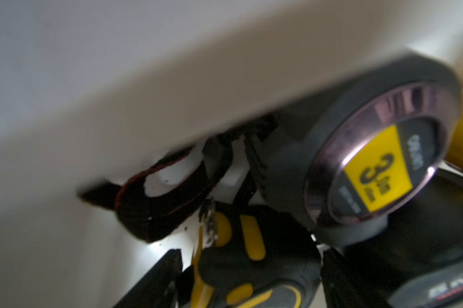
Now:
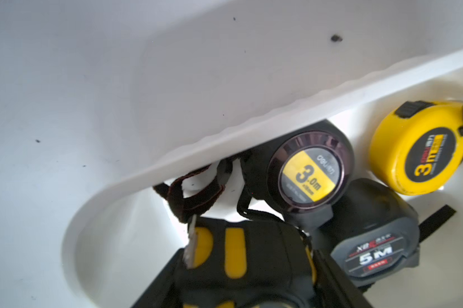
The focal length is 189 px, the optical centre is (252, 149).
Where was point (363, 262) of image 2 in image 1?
[432, 295]
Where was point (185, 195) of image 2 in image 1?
[151, 195]
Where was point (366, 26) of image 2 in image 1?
out of view
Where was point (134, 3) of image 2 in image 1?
out of view
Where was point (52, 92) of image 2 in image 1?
out of view
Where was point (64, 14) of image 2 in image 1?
out of view
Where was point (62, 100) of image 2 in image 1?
out of view
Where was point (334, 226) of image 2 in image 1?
[397, 245]
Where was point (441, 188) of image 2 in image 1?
out of view
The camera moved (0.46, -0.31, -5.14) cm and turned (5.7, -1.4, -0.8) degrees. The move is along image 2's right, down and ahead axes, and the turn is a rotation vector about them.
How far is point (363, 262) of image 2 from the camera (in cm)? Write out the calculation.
Match in image 1: (432, 295)
Lens distortion: small, but non-square pixels can throw off triangulation
Estimated depth ≈ 12.2 cm
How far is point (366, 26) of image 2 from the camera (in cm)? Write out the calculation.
Match in image 1: out of view, so can't triangulate
Estimated depth ≈ 11.5 cm
